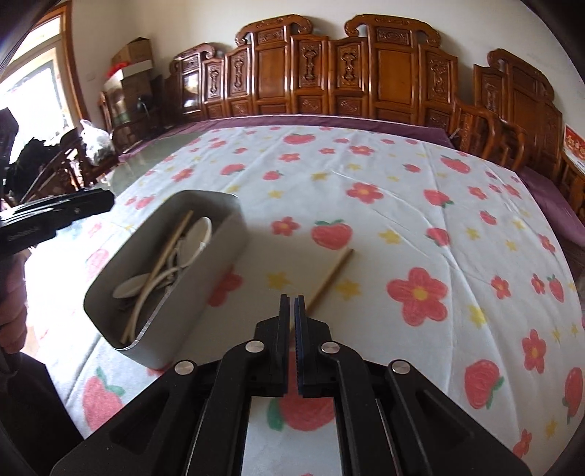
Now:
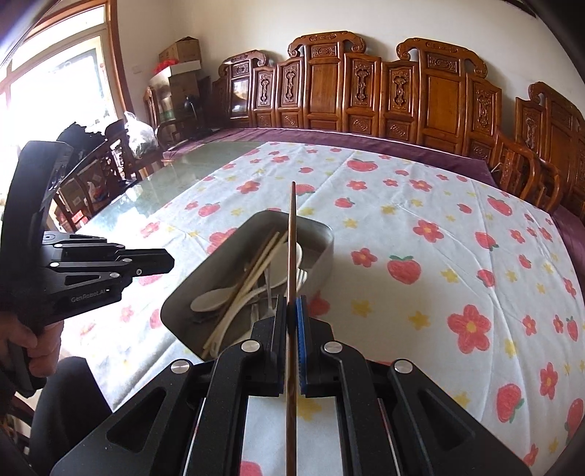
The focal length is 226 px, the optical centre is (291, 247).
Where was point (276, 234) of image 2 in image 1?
[190, 213]
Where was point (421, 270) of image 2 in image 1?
[352, 233]
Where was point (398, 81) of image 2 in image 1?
[347, 58]
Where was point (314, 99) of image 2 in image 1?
[263, 84]
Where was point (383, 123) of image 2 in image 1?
[333, 101]
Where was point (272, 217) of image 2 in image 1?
[187, 197]
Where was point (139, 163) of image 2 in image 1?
[96, 171]
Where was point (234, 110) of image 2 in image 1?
[186, 105]
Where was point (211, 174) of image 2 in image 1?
[153, 168]
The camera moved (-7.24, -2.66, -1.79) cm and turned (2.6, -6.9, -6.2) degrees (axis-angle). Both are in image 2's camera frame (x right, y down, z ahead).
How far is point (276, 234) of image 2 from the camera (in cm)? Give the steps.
Match in image 1: (190, 213)
Lens distortion: too large to triangulate
Estimated depth ≈ 31.7 cm
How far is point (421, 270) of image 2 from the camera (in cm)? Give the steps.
Match in image 1: (352, 233)
Lens distortion: too large to triangulate
Estimated depth ≈ 27.4 cm
